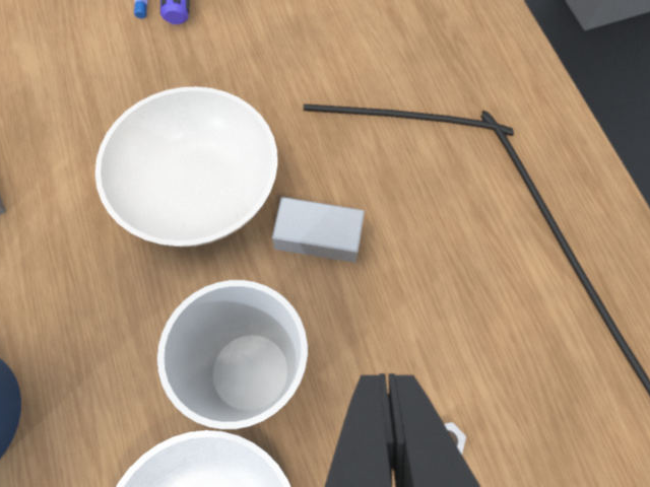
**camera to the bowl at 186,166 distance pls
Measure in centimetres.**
40.4cm

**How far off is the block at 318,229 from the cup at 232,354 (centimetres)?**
9.6cm

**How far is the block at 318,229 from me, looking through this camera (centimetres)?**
36.7cm

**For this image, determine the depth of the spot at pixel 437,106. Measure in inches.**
16.9in

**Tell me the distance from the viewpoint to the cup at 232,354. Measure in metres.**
0.357m

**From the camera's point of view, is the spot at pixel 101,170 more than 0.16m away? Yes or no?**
yes

